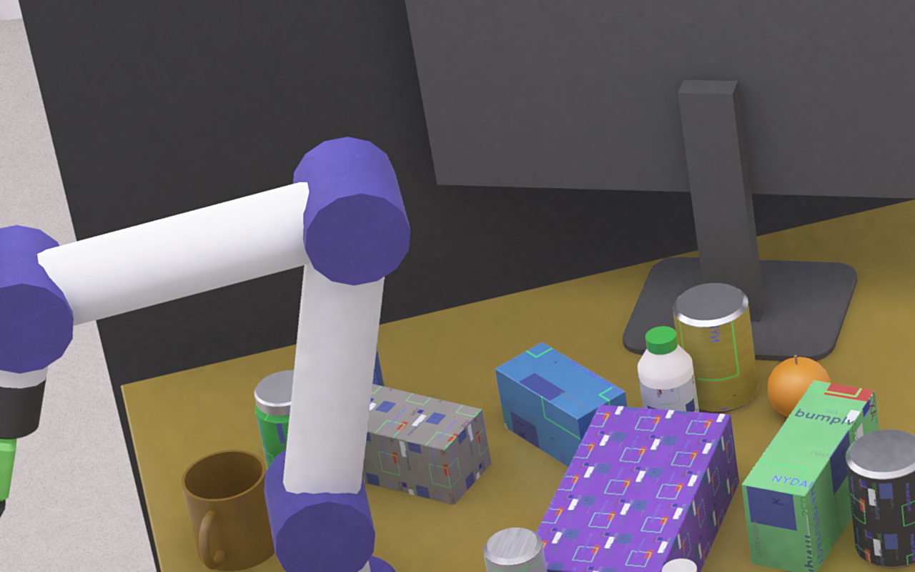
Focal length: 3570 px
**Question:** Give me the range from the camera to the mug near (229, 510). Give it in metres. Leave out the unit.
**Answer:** 3.39

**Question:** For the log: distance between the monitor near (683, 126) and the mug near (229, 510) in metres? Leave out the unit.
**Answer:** 0.59

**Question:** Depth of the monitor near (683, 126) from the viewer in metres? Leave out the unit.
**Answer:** 3.53

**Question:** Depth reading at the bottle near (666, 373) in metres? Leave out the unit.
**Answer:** 3.45

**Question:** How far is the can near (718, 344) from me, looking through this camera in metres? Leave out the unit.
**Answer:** 3.48

